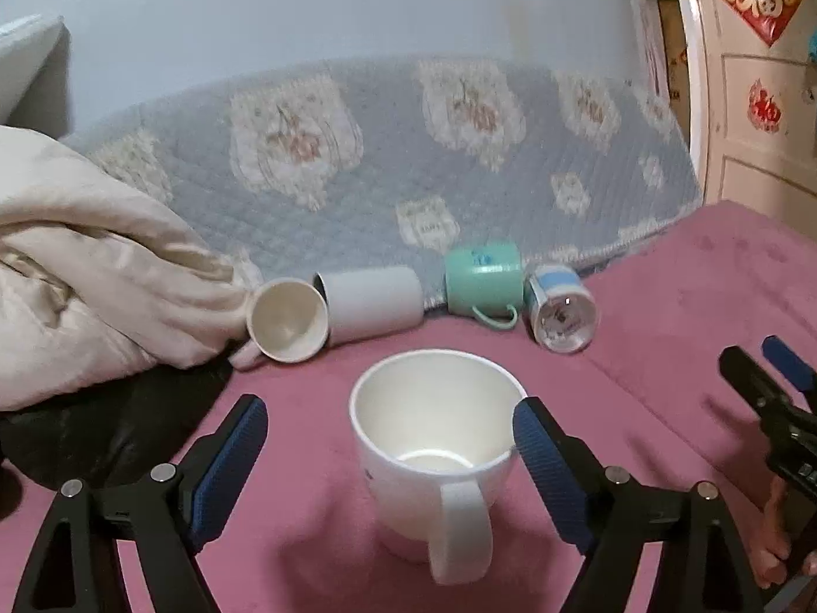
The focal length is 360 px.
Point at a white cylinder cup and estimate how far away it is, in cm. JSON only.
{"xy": [373, 300], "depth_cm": 36.9}
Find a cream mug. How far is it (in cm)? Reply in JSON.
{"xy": [287, 318], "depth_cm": 35.2}
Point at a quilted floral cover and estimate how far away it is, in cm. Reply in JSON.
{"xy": [388, 158], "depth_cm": 49.2}
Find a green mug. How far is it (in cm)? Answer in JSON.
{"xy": [481, 280], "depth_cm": 39.3}
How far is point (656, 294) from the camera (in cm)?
40.6
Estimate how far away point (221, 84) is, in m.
0.414
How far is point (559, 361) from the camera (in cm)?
34.8
